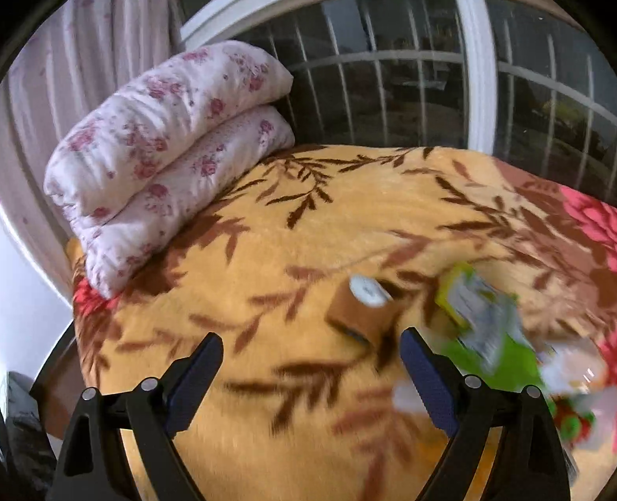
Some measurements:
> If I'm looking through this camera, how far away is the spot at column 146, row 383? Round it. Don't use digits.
Six centimetres
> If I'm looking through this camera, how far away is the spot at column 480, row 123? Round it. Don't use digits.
Thirty-one centimetres
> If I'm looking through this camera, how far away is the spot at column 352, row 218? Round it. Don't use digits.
Thirty-two centimetres
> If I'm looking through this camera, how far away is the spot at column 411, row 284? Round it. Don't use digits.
Twenty-three centimetres
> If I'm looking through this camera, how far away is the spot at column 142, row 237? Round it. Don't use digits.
Thirty-three centimetres
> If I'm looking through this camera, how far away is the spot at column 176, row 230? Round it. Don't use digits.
Thirty-nine centimetres
